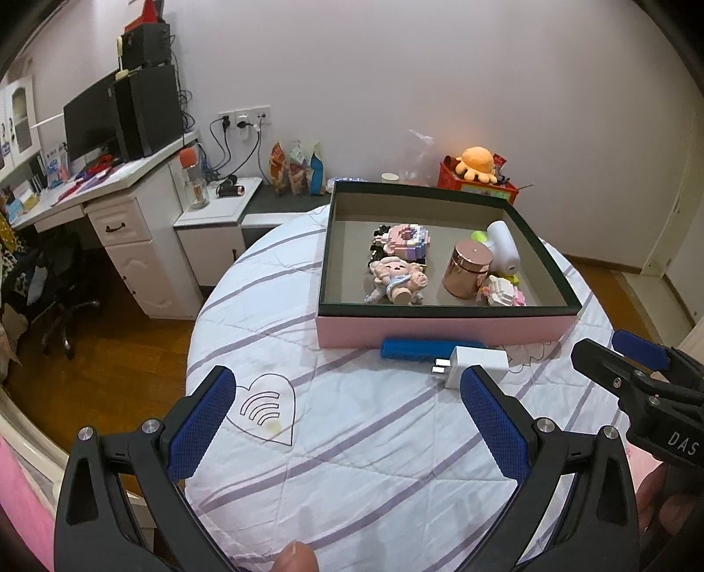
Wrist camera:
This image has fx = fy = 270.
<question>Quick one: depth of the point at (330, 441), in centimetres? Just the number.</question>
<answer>18.6</answer>
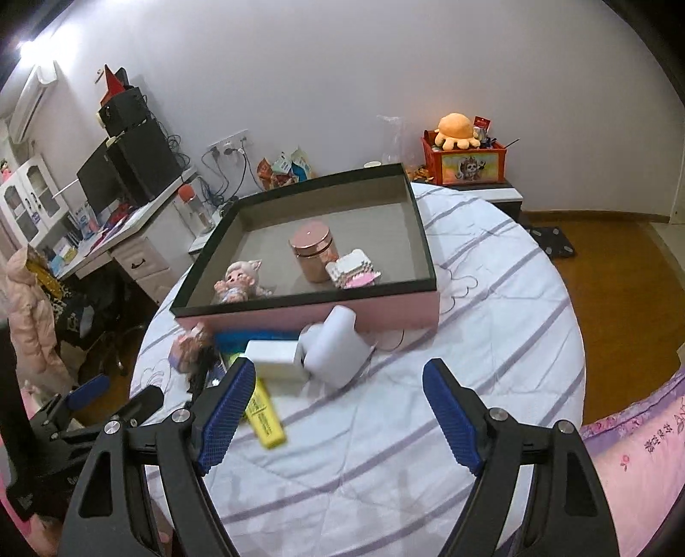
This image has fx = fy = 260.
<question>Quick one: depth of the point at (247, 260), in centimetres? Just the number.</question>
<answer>37.4</answer>
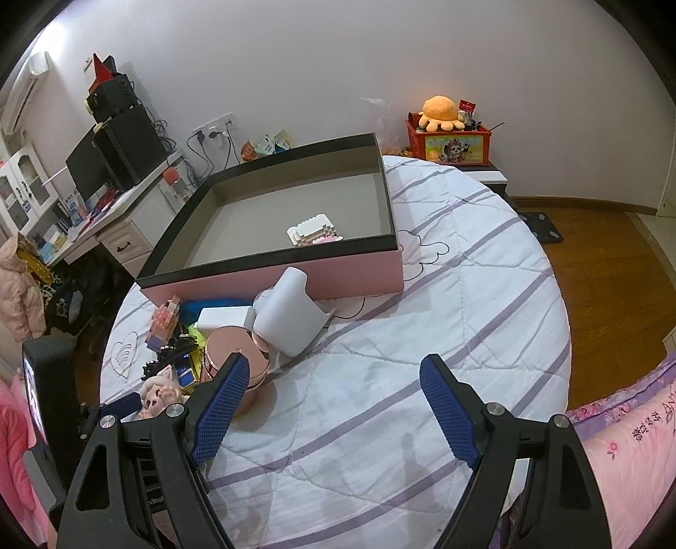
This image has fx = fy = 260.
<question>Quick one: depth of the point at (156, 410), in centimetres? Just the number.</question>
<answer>15.7</answer>
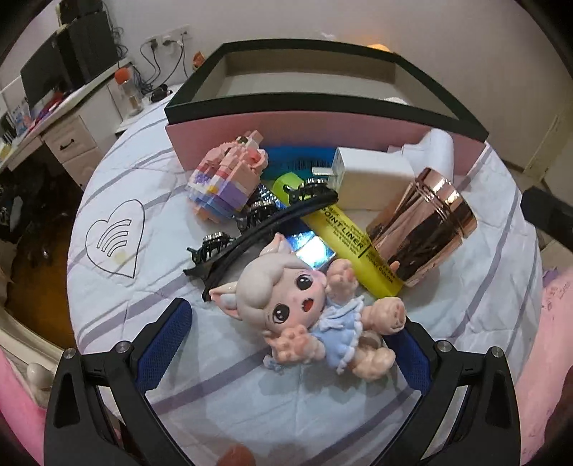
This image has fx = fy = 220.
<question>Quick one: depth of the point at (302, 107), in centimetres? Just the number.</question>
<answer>12.7</answer>
